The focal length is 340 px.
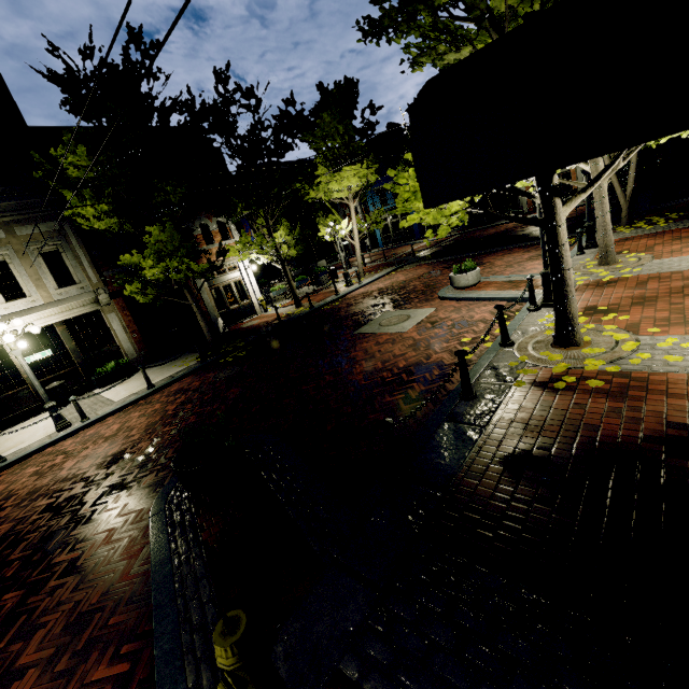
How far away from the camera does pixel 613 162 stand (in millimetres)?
4699

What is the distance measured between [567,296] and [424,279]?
35.0ft

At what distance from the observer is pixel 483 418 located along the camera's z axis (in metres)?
4.92

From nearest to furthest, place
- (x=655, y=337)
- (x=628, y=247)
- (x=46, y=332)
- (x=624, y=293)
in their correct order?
(x=655, y=337) → (x=624, y=293) → (x=628, y=247) → (x=46, y=332)

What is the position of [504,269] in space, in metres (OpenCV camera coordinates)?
(6.23, -2.92, 13.42)

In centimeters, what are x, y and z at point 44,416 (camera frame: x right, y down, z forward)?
(-1091, 260, 1253)

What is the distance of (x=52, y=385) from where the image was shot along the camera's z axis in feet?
41.4

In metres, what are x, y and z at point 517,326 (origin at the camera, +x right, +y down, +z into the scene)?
(3.79, -0.39, 7.56)

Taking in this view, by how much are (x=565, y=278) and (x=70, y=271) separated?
16.6 metres

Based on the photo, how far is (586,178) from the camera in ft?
37.0

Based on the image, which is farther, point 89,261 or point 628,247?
point 89,261

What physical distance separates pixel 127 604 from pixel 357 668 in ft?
9.62

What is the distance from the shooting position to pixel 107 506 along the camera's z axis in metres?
5.93

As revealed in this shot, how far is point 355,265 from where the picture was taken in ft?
104

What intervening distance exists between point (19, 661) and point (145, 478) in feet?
9.67

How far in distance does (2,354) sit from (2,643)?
39.6 ft

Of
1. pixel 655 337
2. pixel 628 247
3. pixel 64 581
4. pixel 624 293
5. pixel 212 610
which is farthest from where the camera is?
pixel 628 247

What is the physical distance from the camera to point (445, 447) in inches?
181

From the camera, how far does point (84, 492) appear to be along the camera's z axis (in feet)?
21.7

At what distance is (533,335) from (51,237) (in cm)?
1665

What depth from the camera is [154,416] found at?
31.2 feet

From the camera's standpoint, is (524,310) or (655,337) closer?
(655,337)

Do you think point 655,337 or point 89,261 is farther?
point 89,261
